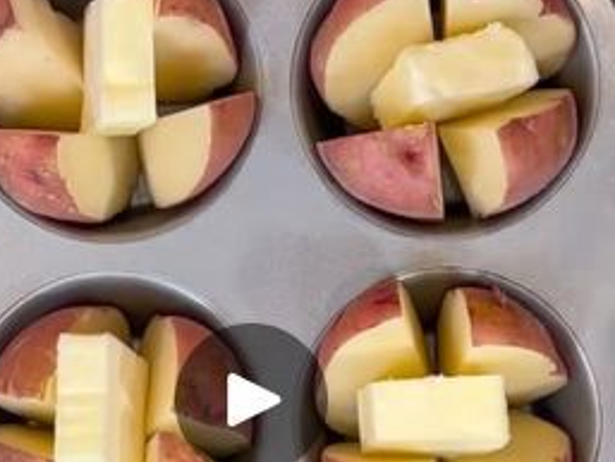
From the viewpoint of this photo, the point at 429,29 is 61 centimetres away.
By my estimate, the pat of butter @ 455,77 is 60 centimetres from the camera.
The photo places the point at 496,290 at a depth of 62 centimetres.
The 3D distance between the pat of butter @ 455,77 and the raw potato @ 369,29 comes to 3 centimetres.
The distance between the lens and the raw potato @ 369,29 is 61 centimetres.
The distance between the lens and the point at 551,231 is 62 centimetres.
